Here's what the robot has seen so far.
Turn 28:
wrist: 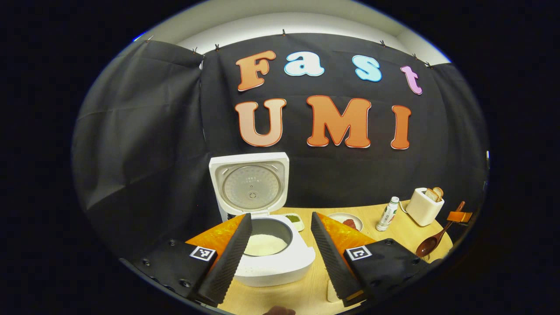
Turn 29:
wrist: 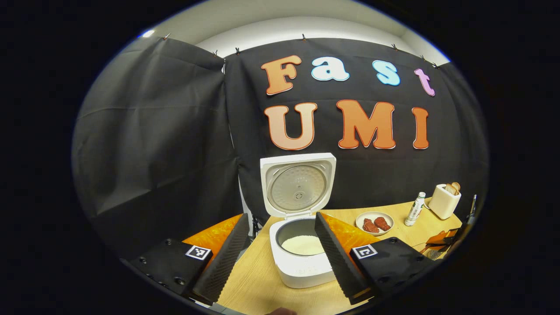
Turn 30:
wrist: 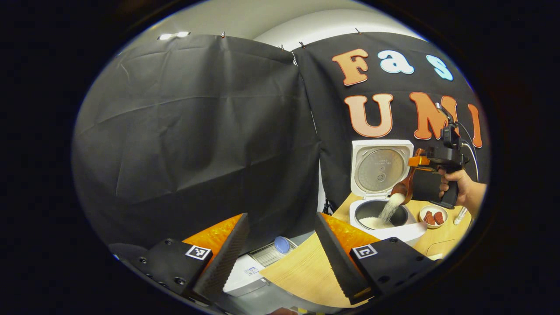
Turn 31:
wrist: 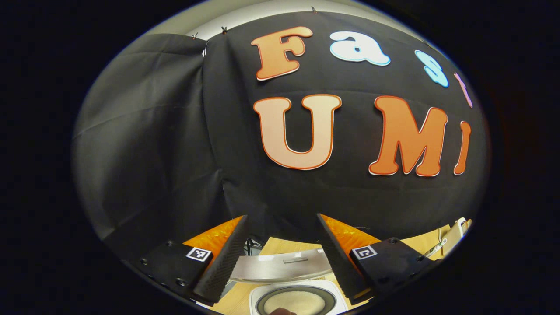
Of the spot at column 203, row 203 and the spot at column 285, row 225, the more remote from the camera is the spot at column 285, row 225.
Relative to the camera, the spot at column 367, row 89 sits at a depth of 34 centimeters.
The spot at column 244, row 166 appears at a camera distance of 68 centimeters.
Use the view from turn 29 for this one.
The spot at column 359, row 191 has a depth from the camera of 73 centimeters.
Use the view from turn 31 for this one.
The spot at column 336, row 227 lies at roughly 11 centimeters from the camera.
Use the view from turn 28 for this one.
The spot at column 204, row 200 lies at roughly 85 centimeters from the camera.
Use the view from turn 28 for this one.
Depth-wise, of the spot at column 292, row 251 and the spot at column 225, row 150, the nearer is the spot at column 292, row 251.
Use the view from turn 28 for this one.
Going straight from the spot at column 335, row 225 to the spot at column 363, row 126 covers 70 centimeters.
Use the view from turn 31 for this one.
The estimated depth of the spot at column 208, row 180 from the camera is 64 centimeters.
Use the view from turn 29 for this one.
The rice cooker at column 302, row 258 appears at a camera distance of 26 centimeters.
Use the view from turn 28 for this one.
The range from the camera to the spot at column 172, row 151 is 62 centimeters.
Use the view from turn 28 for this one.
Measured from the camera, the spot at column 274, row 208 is 48 centimeters away.
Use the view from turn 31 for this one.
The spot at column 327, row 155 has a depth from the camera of 47 centimeters.
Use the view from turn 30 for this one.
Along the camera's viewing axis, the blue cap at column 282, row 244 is 101 centimeters out.
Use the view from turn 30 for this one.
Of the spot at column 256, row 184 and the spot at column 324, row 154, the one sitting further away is the spot at column 324, row 154.
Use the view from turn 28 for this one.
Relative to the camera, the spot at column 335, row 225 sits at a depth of 10 centimeters.
